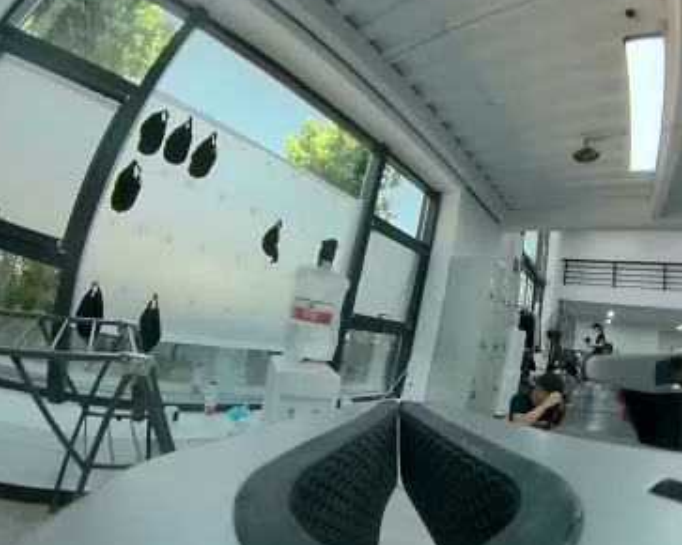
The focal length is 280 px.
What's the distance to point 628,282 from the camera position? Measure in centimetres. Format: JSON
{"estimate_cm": 471.0}
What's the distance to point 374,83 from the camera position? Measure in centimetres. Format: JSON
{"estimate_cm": 178.0}
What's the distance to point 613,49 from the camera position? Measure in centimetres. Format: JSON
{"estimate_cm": 90.7}
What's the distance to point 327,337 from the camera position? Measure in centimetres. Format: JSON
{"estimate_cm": 131.7}
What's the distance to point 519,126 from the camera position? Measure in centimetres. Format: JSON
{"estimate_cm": 191.6}
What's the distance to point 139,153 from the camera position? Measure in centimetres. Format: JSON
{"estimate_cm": 129.7}
